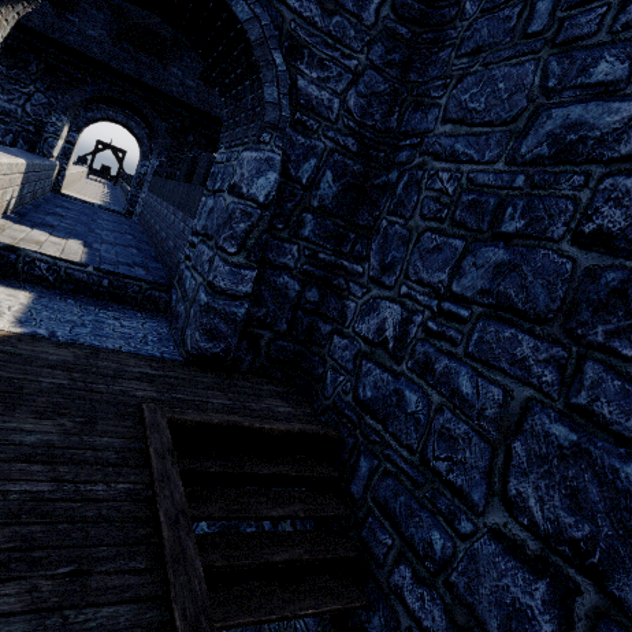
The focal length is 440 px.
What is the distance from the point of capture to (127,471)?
3.20 m

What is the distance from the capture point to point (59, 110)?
46.0ft

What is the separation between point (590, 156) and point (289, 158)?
3.38m

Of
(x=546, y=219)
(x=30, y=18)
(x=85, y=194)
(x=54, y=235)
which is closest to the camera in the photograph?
(x=546, y=219)

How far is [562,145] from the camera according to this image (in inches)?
132

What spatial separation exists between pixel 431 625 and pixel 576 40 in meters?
4.94

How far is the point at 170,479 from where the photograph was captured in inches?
124

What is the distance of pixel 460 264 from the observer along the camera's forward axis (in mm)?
4058

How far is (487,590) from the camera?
313 cm

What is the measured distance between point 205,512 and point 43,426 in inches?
54.2

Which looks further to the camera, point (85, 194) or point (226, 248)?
point (85, 194)

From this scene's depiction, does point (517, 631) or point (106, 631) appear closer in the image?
point (106, 631)

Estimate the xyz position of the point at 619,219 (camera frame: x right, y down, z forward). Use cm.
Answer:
(210, -67, 285)

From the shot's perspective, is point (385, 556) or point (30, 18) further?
point (30, 18)

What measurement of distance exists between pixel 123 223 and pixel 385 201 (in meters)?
10.9

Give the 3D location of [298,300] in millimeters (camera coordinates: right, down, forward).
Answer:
(-213, -229, 6010)

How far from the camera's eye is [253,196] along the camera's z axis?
5.10 meters

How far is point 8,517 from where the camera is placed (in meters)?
2.51

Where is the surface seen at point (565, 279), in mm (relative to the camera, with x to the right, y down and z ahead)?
(1858, -273, 3100)

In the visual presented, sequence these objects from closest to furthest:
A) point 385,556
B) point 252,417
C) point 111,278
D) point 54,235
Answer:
point 385,556, point 252,417, point 111,278, point 54,235

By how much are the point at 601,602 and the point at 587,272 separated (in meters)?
2.05

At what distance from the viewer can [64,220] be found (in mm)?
10178

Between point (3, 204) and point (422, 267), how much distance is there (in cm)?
725
